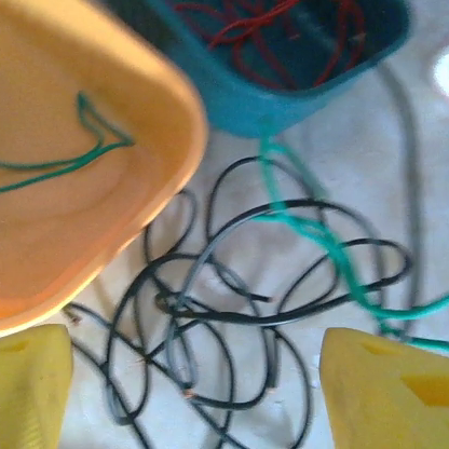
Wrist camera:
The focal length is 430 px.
Tell me whether the jaws would still fall short of the yellow bin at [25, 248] once pushed 5.9 cm along their axis. (yes/no) Answer: yes
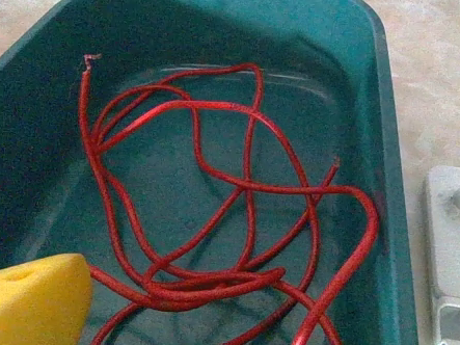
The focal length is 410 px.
Tell me whether the jaws would still fall short of the teal bin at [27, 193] once pushed 3.6 cm along their axis. (yes/no) Answer: yes
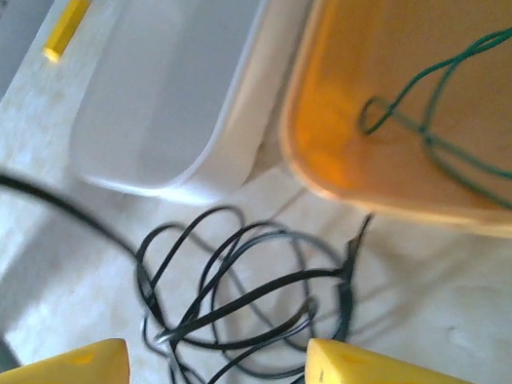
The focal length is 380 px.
Tell me whether the jaws would still fall short of the yellow tray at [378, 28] once pushed 10 cm along their axis. (yes/no) Answer: yes
